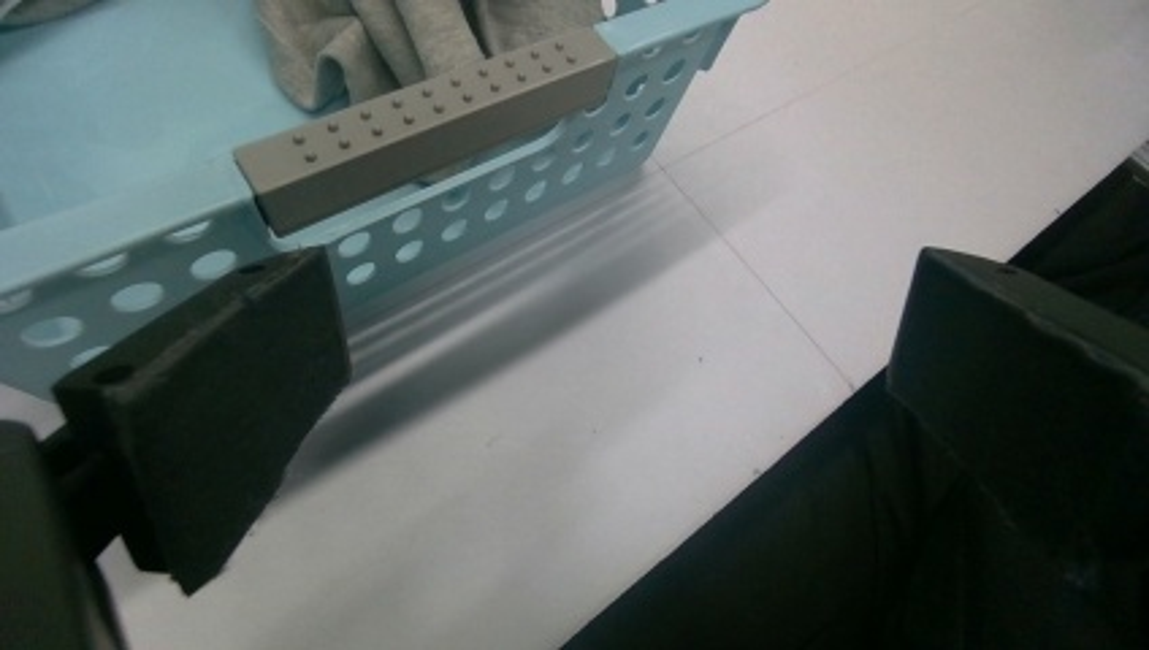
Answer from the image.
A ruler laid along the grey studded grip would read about 8cm.
